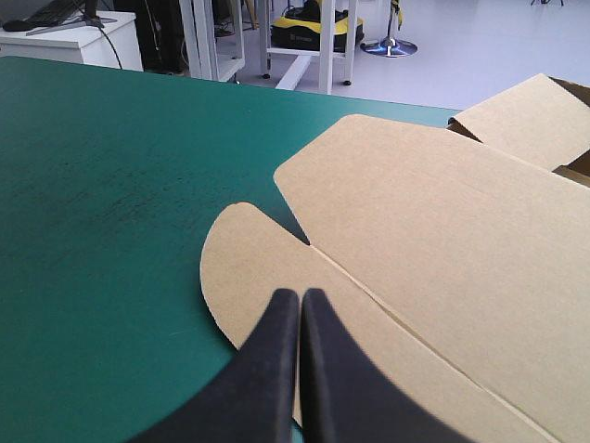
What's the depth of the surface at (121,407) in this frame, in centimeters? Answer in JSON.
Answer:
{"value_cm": 31.4}
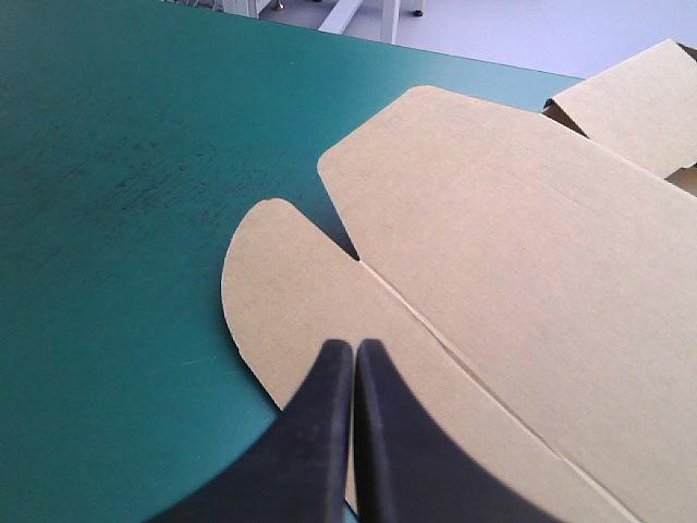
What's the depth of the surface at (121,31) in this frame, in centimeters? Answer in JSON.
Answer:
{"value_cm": 68.6}
